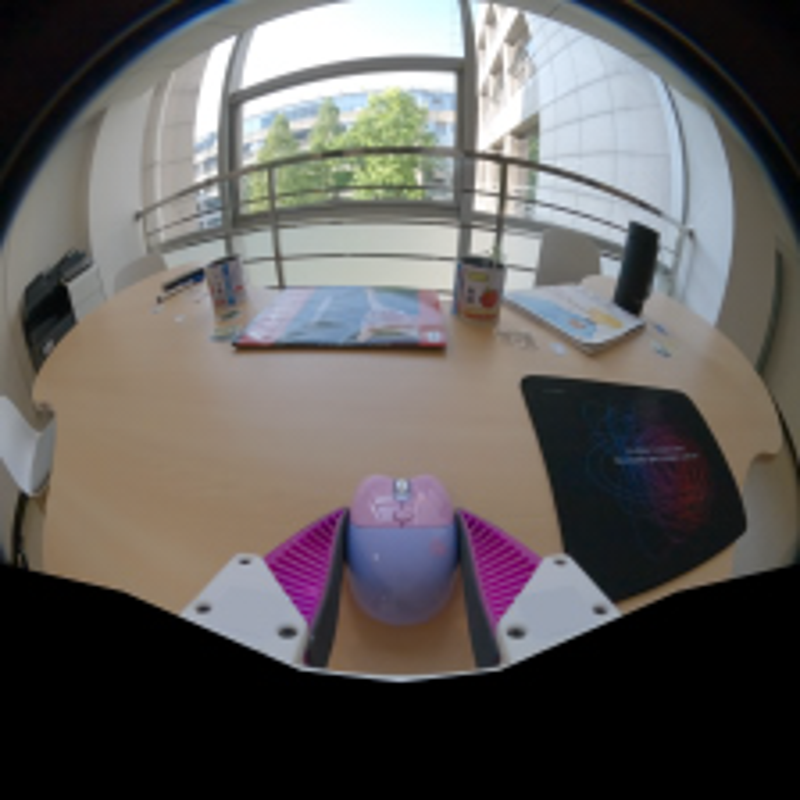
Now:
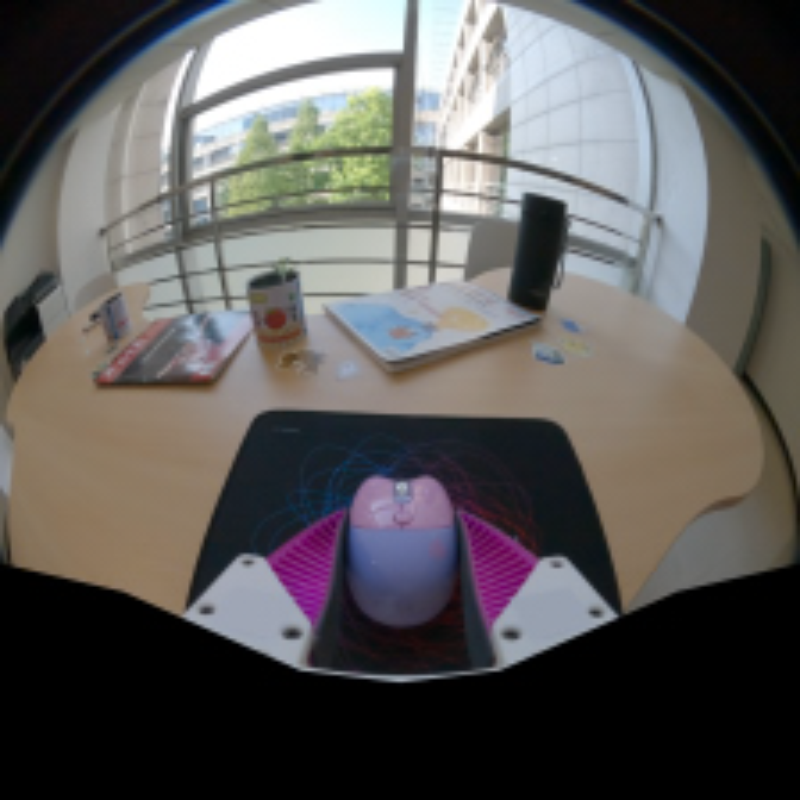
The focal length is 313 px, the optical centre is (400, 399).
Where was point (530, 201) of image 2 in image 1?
[634, 228]
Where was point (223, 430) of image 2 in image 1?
[494, 391]
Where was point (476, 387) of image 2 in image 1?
[639, 368]
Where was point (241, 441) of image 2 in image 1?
[521, 400]
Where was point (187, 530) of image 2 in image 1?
[525, 480]
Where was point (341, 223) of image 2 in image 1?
[406, 219]
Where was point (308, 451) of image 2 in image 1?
[581, 406]
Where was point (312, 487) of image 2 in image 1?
[601, 430]
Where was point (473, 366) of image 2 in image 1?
[628, 353]
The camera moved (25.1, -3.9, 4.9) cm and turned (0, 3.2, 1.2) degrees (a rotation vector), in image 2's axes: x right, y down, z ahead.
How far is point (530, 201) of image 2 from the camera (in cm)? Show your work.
Same point in image 1: (634, 228)
Lens distortion: too large to triangulate
Estimated depth: about 40.7 cm
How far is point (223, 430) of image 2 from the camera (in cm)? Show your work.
Same point in image 1: (494, 391)
Lens distortion: too large to triangulate
Estimated depth: about 26.8 cm
